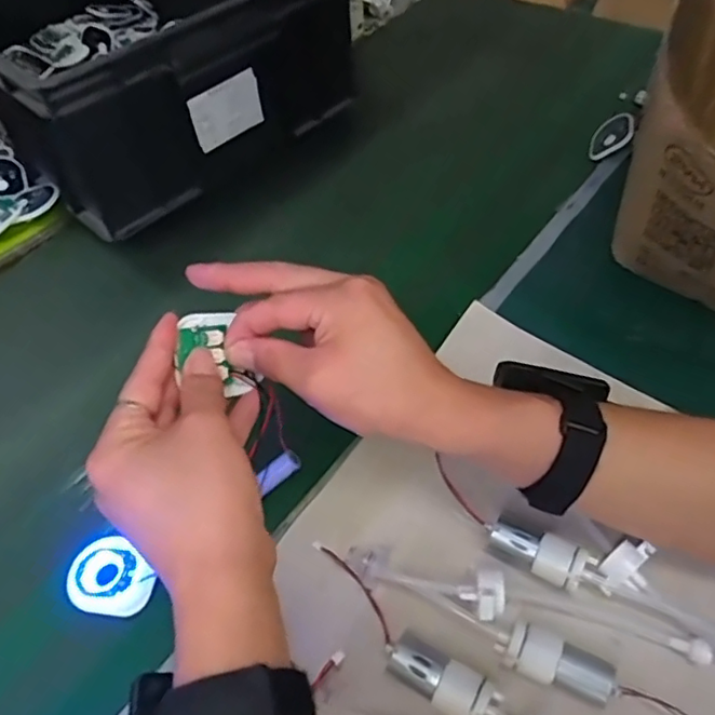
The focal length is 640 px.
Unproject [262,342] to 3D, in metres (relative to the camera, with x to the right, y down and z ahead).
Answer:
(-0.053, -0.009, 0.361)

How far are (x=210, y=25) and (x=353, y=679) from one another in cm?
52.4

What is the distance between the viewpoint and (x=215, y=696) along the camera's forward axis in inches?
9.58

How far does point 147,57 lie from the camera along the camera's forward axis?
1.790 feet

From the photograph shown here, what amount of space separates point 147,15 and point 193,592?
0.947 meters

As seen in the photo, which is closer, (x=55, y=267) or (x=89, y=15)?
(x=55, y=267)

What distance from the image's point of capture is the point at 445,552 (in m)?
0.434

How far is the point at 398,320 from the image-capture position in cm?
34.3

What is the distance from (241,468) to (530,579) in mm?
209

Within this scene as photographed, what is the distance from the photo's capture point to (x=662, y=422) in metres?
0.361

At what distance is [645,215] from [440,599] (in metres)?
0.316

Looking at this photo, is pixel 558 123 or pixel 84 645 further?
pixel 558 123

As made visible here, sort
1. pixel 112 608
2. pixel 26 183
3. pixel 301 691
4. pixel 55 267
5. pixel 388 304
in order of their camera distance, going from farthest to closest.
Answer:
pixel 26 183 → pixel 55 267 → pixel 112 608 → pixel 388 304 → pixel 301 691

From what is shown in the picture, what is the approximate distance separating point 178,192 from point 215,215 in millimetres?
55

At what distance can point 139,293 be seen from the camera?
0.628m

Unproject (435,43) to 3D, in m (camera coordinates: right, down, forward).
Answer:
(0.119, -0.475, 0.936)

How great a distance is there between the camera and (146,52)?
0.543 m

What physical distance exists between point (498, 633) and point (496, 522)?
0.067m

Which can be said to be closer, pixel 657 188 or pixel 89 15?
pixel 657 188

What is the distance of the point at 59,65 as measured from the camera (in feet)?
2.646

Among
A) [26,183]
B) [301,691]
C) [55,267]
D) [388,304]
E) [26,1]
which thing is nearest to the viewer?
[301,691]

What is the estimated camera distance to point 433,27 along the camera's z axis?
0.924m

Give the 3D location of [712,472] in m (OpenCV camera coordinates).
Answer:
(0.190, 0.061, 0.343)
